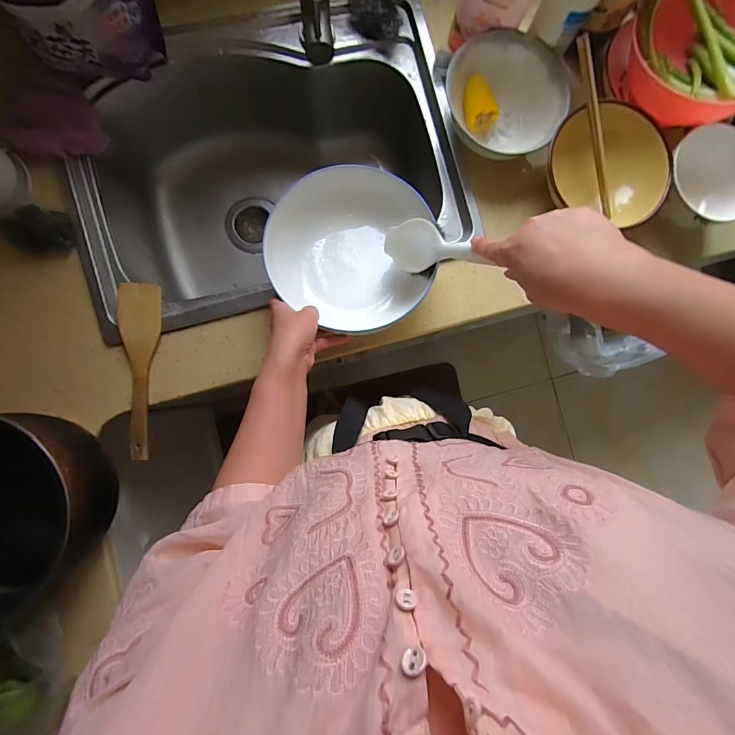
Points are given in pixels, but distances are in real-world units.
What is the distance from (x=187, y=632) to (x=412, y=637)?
0.409ft

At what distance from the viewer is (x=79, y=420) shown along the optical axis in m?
0.535

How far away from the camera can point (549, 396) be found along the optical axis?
132.3 cm

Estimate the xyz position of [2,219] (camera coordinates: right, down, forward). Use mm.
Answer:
(-466, -187, 508)

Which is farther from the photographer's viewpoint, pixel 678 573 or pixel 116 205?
pixel 116 205

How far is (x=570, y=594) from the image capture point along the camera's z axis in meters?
0.168

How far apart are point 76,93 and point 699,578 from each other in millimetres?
818

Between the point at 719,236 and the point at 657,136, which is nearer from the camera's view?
the point at 657,136

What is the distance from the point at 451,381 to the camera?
4.440 ft

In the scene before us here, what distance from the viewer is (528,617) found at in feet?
0.551

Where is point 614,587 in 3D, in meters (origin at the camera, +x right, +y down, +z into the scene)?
(0.113, 0.100, 0.166)

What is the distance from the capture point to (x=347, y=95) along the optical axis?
0.692m

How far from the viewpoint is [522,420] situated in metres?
1.361

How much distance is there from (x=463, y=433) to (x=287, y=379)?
19.3 cm

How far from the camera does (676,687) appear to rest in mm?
133

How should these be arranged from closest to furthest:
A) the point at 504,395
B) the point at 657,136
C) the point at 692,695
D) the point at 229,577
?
1. the point at 692,695
2. the point at 229,577
3. the point at 657,136
4. the point at 504,395

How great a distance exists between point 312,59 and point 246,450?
54.4 centimetres

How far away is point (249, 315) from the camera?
1.862 feet

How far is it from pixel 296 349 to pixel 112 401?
0.306 m

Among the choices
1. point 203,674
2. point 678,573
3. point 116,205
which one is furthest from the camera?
point 116,205

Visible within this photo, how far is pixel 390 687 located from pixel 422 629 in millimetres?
26

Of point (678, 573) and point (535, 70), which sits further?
point (535, 70)

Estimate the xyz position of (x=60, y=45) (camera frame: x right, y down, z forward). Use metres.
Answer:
(-0.385, -0.403, 0.506)
